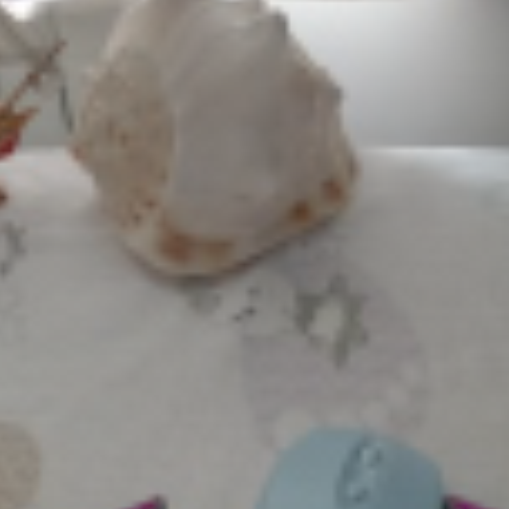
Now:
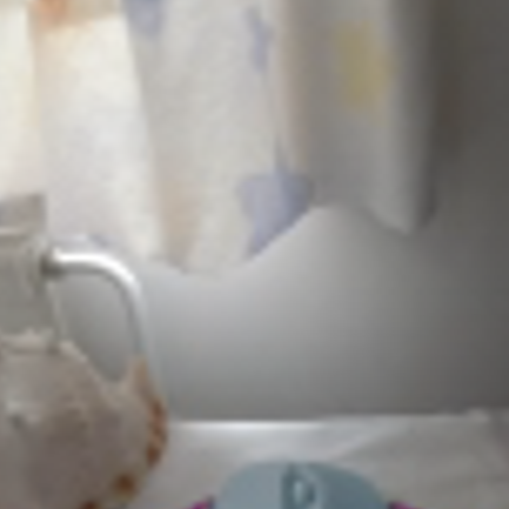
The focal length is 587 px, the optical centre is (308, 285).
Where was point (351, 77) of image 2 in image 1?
out of view
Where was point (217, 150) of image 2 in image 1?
out of view
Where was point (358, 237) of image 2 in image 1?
[500, 8]
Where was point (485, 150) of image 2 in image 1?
out of view
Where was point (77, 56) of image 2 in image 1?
out of view
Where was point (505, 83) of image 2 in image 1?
out of view
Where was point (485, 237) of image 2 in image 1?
out of view
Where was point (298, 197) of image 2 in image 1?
out of view
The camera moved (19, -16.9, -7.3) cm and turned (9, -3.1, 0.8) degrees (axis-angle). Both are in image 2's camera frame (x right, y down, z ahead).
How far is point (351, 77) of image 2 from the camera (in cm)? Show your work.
Same point in image 1: out of view, so can't triangulate
Depth by eye ≈ 57.3 cm
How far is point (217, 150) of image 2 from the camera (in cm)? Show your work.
Same point in image 1: out of view, so can't triangulate
Depth by eye ≈ 52.5 cm
